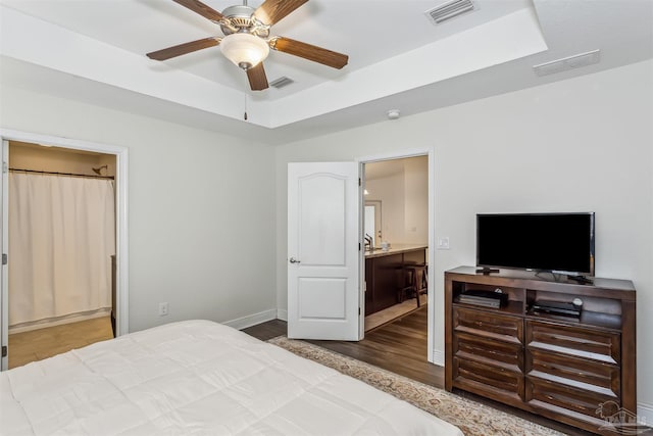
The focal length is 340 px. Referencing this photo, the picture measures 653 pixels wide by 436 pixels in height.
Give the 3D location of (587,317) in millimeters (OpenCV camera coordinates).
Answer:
(1742, 661, 2248)

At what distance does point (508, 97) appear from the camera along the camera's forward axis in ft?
9.20

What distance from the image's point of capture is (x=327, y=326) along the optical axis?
382cm

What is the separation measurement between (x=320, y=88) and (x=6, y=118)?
2.58 meters

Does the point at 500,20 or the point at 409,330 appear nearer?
the point at 500,20

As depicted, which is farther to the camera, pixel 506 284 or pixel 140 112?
pixel 140 112

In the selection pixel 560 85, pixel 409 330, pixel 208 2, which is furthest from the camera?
pixel 409 330

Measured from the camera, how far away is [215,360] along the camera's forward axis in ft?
5.58

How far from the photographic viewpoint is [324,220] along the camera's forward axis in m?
3.87

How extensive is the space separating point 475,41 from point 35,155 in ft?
17.7

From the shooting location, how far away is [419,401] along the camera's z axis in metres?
2.47

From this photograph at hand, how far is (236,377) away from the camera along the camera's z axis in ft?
5.03

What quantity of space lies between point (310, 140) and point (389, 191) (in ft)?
11.9

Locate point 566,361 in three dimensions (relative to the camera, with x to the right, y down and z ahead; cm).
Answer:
(155, 93, 216)

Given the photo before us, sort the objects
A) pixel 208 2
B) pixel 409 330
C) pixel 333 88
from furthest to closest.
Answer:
pixel 409 330
pixel 333 88
pixel 208 2

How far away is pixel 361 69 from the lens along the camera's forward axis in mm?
2998

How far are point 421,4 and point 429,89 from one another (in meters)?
0.70

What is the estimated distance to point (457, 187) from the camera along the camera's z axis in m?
3.09

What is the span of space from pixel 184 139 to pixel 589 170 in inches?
147

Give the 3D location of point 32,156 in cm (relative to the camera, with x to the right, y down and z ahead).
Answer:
(-391, -81, 446)

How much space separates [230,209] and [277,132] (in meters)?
1.10

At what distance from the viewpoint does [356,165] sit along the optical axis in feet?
12.3

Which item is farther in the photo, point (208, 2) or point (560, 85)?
point (560, 85)
